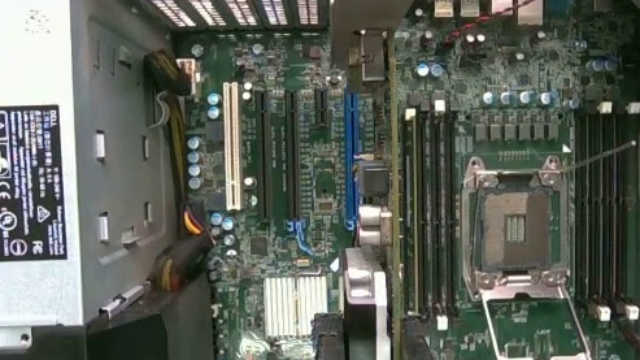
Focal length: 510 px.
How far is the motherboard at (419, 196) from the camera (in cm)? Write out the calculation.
Real size ~ 31.5 cm
Opposite edges: (190, 196), (634, 196)
Apparent size = 634 - 190 = 444 px
Distance from the camera = focal length * real size / apparent size = 510 * 31.5 / 444 = 36.2 cm
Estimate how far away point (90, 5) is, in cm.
22.8
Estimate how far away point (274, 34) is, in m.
0.35
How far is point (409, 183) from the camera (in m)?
0.35
